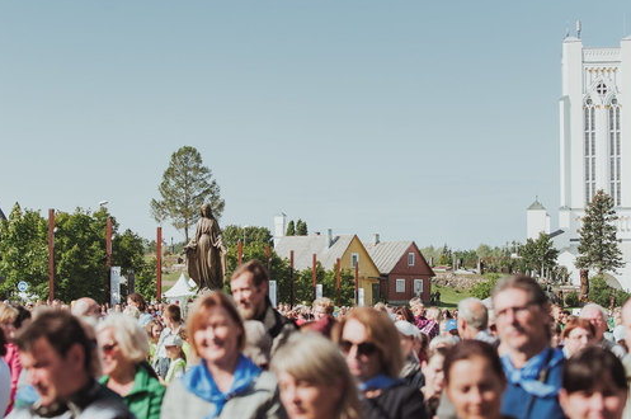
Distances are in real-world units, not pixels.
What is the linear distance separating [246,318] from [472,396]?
7.29 ft

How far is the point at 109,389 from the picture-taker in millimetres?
4407

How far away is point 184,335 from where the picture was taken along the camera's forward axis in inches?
375

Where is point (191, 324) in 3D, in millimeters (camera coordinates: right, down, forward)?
(-650, 600, 4319)

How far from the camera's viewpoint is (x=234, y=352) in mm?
4276

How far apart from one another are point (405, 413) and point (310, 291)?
66.0 metres

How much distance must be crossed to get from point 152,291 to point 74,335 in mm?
61512

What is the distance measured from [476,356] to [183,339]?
650 centimetres

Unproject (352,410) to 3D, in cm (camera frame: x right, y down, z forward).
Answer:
(14, 78, 323)

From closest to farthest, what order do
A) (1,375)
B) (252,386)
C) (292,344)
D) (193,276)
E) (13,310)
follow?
(292,344) < (252,386) < (1,375) < (13,310) < (193,276)

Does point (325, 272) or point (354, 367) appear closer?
point (354, 367)

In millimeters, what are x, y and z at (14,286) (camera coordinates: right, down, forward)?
(-18043, 4609, 49342)

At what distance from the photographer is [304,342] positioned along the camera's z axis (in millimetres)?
3310

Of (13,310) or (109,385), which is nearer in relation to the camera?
(109,385)

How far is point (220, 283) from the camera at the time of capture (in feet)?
52.0

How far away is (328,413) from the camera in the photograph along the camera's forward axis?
128 inches

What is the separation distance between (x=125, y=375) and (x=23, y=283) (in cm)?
2474

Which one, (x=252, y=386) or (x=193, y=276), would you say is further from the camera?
(x=193, y=276)

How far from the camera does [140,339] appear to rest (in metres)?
4.85

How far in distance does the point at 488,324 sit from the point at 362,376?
11.2ft

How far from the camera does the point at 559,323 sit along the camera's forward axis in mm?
12503

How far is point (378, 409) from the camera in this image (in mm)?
4038

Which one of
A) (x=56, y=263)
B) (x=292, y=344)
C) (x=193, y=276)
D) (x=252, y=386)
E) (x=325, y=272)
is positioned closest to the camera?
(x=292, y=344)
